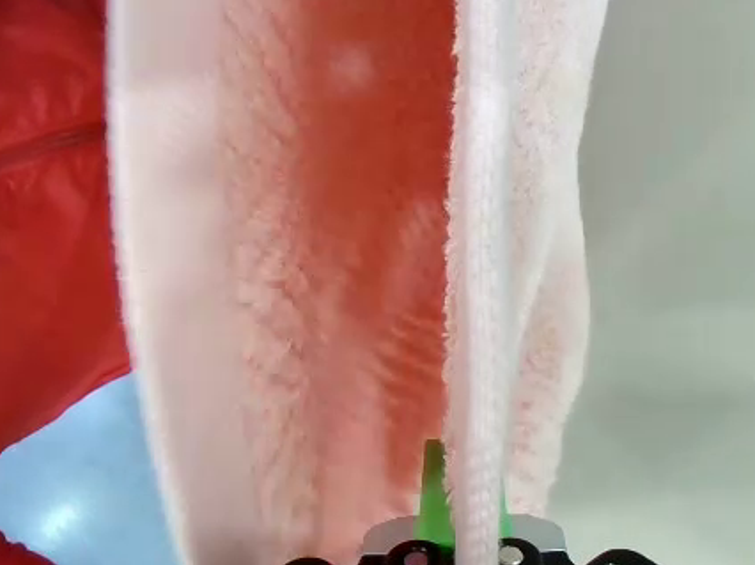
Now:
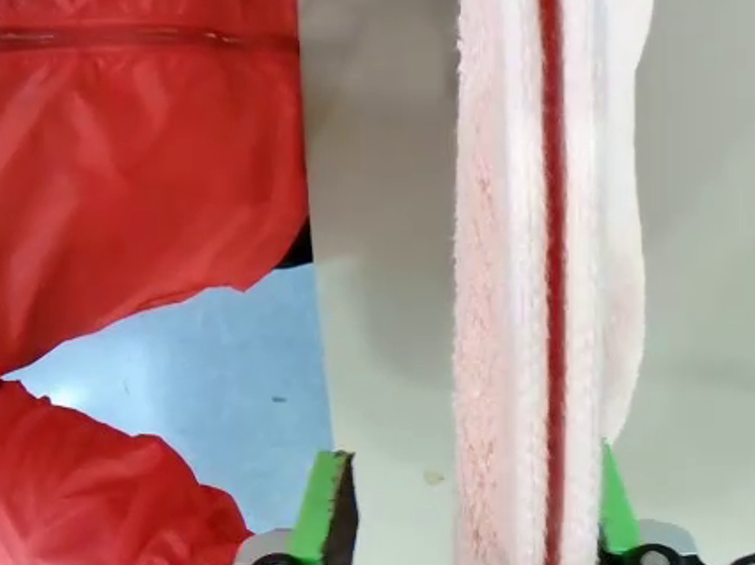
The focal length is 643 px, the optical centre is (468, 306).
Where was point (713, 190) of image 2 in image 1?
[624, 164]
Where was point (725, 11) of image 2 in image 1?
out of view
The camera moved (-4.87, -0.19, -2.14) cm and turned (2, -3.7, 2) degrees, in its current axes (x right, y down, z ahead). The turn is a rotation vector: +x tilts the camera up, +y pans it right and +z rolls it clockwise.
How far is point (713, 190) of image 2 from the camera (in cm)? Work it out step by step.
Match in image 1: (624, 164)
Lens distortion: too large to triangulate
Estimated depth ≈ 45.4 cm
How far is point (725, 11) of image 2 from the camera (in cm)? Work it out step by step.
Match in image 1: out of view, so can't triangulate
Estimated depth ≈ 41.5 cm
